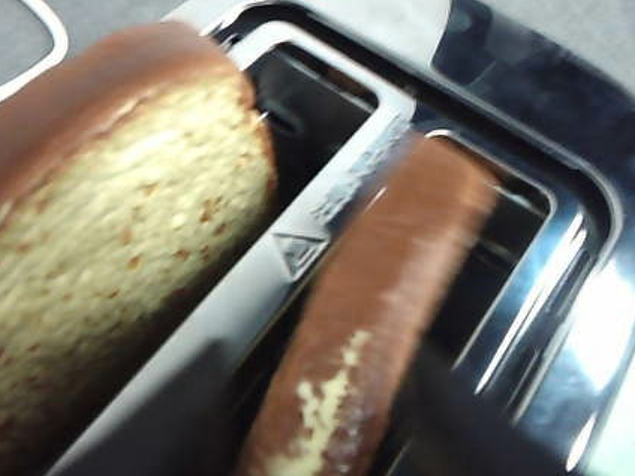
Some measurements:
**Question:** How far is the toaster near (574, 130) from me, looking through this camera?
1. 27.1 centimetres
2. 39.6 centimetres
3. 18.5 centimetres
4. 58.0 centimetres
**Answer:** 3.

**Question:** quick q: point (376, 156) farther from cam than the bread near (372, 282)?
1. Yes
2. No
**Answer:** 1.

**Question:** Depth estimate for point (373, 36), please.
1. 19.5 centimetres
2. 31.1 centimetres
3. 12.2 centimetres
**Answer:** 1.

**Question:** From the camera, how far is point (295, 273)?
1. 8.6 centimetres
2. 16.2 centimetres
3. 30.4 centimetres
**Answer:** 2.

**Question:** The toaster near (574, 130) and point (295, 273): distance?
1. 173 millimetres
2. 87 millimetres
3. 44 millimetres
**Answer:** 2.

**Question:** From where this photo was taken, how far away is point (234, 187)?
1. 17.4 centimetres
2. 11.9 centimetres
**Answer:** 1.

